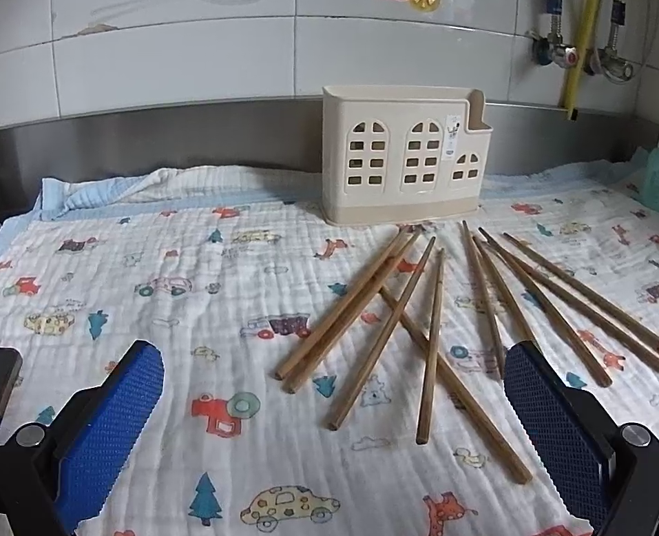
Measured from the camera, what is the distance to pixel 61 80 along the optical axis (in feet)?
1.45

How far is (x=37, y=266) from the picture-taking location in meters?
0.36

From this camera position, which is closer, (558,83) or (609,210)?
(609,210)

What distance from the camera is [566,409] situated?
0.08 m

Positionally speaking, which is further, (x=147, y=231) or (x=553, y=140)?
(x=553, y=140)

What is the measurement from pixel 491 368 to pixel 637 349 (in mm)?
141

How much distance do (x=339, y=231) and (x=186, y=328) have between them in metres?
0.20

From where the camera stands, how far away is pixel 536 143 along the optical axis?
602 millimetres

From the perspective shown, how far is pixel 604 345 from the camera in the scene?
298 mm

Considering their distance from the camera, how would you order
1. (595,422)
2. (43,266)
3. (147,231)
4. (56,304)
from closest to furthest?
1. (595,422)
2. (56,304)
3. (43,266)
4. (147,231)

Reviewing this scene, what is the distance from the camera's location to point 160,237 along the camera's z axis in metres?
0.43

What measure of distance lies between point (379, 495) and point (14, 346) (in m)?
0.29

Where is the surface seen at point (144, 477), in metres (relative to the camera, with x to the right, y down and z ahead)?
(-0.104, 0.121, 0.205)

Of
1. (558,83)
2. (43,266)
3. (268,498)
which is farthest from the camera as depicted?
(558,83)

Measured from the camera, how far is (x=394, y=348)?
30.6 centimetres

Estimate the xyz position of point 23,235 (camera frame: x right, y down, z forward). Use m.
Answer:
(-0.368, -0.028, 0.413)

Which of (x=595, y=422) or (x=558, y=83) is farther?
(x=558, y=83)

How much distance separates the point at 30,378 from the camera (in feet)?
0.82

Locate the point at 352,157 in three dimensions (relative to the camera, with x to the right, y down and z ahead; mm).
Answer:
(24, -112, 422)

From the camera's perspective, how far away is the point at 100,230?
0.43 meters

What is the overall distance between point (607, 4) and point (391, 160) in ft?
1.66

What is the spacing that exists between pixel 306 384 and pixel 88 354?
0.545ft

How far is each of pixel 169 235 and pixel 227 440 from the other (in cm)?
26.6
